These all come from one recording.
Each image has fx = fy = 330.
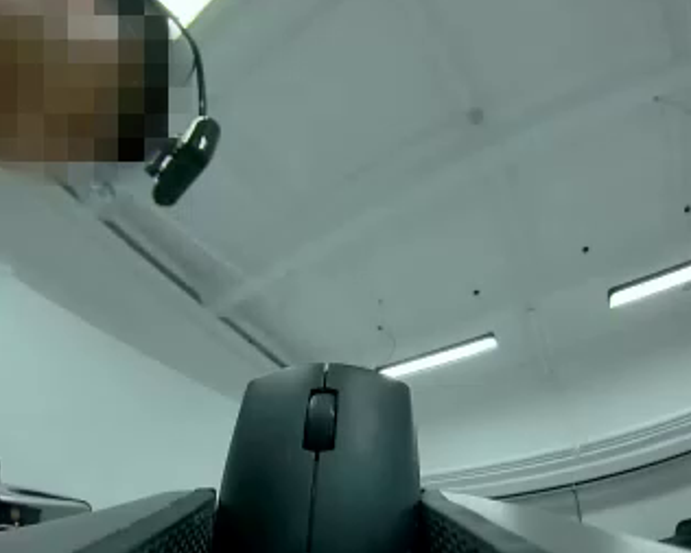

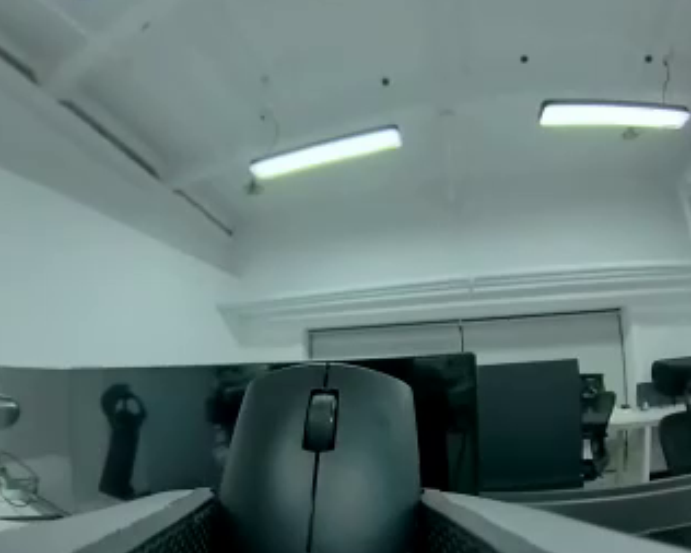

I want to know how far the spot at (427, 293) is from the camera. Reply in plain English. 316 cm or so.
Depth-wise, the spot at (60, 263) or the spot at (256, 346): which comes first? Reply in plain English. The spot at (60, 263) is the nearer one.
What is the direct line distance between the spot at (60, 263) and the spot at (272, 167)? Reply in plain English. Looks like 175 cm.
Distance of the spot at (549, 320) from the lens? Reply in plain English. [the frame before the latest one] Roughly 322 cm from the viewpoint.
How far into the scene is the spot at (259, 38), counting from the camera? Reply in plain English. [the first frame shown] 180 cm, roughly.
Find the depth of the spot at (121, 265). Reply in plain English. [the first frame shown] 260 cm from the camera.
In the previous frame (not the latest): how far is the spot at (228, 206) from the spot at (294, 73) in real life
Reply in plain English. roughly 116 cm
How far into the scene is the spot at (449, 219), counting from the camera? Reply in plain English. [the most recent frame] Somewhere near 345 cm.
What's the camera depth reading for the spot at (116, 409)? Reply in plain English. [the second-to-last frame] Looks like 193 cm.
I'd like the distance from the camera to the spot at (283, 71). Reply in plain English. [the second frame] I'd estimate 235 cm.
